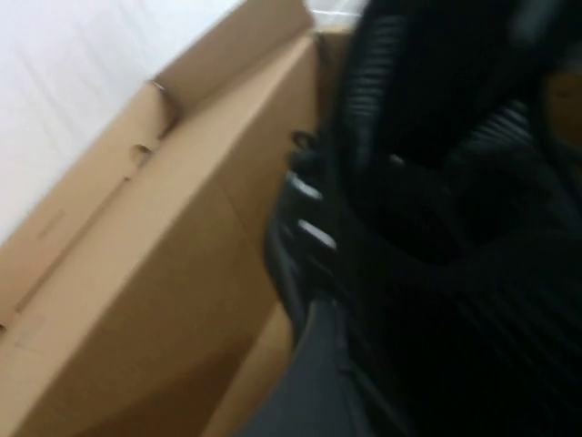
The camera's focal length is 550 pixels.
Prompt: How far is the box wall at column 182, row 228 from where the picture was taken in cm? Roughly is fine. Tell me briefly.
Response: In camera coordinates, the box wall at column 182, row 228 has a depth of 30 cm.

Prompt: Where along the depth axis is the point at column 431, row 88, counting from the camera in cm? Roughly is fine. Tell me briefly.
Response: Looking through the camera, the point at column 431, row 88 is about 15 cm away.

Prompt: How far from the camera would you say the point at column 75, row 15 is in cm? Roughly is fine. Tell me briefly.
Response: In this image, the depth of the point at column 75, row 15 is roughly 43 cm.

